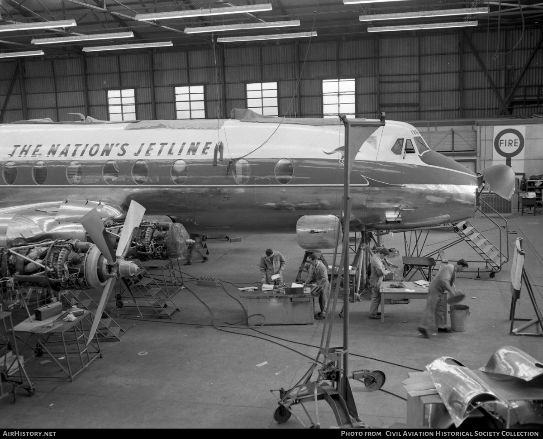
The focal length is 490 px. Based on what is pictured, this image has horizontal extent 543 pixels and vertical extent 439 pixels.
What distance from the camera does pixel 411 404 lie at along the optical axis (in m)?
7.35

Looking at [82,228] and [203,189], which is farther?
[203,189]

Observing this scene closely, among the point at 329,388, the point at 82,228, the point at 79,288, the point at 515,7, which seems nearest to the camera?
the point at 329,388

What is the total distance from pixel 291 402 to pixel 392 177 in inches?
332

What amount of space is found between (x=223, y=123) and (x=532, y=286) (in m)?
11.7

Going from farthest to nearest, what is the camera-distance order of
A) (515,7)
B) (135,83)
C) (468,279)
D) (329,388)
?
(135,83), (515,7), (468,279), (329,388)

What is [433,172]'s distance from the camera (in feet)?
49.0

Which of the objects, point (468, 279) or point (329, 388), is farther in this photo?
point (468, 279)

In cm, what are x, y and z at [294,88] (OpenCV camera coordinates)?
(197, -1105, 4159)

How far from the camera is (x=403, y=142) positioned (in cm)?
1512

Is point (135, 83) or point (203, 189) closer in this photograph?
point (203, 189)

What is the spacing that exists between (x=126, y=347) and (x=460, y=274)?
41.8ft

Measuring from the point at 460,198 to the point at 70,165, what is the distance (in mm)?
12357

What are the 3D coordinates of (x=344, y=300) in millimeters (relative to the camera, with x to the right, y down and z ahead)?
(1268, 1401, 8523)

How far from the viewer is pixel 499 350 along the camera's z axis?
25.8 ft

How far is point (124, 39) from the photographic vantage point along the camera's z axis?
44000 mm

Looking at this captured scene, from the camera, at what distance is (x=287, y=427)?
8.53 metres

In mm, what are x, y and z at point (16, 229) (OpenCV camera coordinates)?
(-5955, 237, 11453)

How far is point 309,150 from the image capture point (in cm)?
1497

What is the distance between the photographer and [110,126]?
16.6 m

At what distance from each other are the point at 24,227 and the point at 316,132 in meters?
8.60

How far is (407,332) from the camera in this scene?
12.9 m

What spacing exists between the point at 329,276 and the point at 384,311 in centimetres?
298
